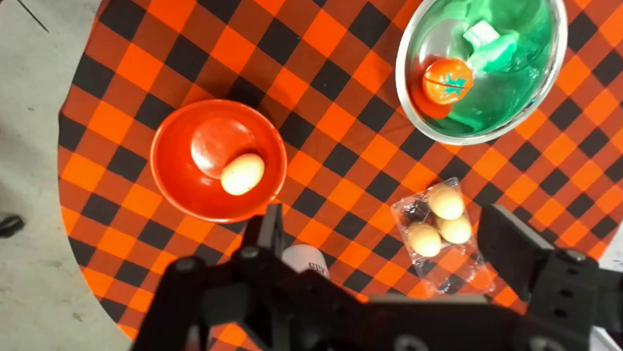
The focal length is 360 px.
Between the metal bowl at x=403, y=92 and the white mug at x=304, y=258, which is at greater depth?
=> white mug
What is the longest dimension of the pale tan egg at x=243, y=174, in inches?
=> 2.5
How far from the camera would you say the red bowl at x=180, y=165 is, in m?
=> 0.477
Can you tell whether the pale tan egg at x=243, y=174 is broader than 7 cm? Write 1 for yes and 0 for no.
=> 0
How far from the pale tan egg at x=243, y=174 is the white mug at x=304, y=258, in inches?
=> 6.6
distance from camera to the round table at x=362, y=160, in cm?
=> 52.1
